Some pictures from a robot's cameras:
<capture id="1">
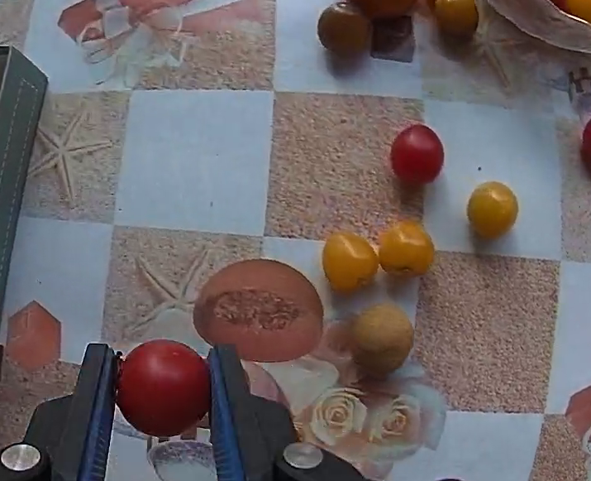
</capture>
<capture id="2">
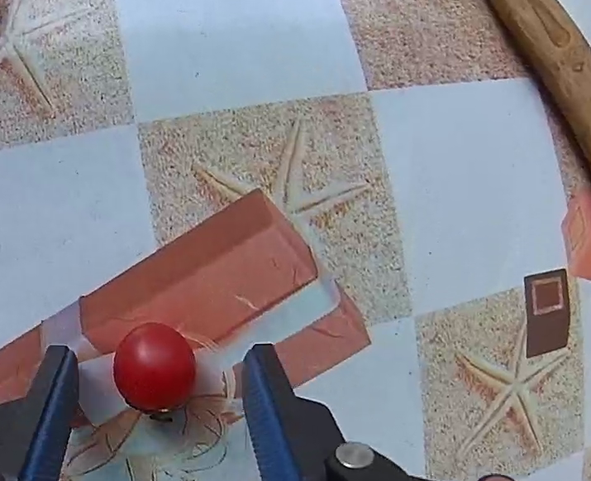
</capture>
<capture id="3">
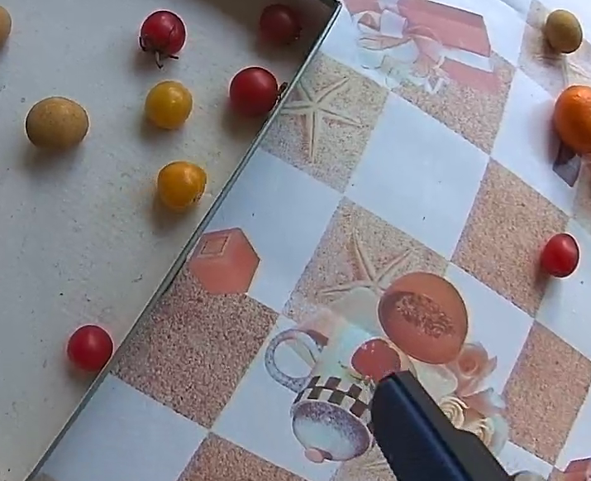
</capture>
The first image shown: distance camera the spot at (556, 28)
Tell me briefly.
Maybe 0.180 meters.
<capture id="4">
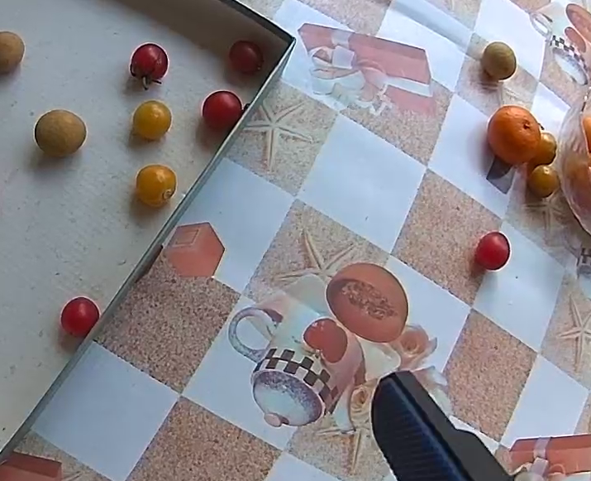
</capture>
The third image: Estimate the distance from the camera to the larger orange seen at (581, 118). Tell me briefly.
Around 0.253 meters.
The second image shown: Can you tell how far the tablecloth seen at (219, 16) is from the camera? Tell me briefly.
Looks like 0.134 meters.
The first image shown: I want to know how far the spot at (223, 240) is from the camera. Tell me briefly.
It's about 0.210 meters away.
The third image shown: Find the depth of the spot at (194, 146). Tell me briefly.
It's roughly 0.233 meters from the lens.
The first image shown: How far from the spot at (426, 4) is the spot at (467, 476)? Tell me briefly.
Looks like 0.208 meters.
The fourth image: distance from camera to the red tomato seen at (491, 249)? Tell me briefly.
It's 0.302 meters away.
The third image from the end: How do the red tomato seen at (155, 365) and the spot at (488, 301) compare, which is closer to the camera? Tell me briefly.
The red tomato seen at (155, 365) is in front.
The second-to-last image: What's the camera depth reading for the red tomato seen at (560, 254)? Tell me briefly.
The depth is 0.252 meters.
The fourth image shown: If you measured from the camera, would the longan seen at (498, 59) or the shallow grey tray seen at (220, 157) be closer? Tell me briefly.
The shallow grey tray, I think.
